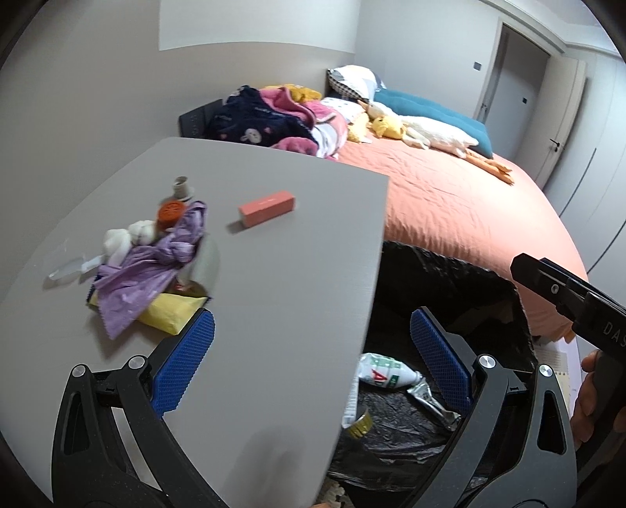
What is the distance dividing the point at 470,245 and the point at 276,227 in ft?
2.609

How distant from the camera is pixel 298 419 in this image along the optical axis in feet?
0.464

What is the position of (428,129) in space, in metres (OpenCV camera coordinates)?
(0.730, -0.763, 1.289)

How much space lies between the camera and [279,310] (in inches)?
8.00

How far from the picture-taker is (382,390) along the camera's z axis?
407 millimetres

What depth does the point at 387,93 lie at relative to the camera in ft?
5.239

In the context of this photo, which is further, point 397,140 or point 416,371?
point 397,140

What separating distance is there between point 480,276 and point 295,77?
1163 mm

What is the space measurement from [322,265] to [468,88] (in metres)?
3.064

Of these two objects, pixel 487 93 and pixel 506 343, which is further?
pixel 487 93

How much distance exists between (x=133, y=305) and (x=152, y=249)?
5.6 centimetres

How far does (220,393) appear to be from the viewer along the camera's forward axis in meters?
0.147

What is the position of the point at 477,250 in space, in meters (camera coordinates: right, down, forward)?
(0.613, 0.009, 0.756)

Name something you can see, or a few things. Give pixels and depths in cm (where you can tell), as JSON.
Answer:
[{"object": "clear plastic scrap", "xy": [64, 271]}, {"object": "small grey cap", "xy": [182, 185], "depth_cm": 27.7}, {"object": "grey table", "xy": [274, 273], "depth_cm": 22.9}, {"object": "purple wrapper", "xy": [144, 273], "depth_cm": 17.6}, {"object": "yellow packet", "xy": [172, 312], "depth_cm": 16.1}, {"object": "orange cap", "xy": [171, 213], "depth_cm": 22.7}]

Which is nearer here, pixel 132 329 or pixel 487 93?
pixel 132 329

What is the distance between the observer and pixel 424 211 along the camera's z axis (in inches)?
32.93

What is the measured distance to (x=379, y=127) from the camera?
1.274m

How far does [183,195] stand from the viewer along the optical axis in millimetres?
287
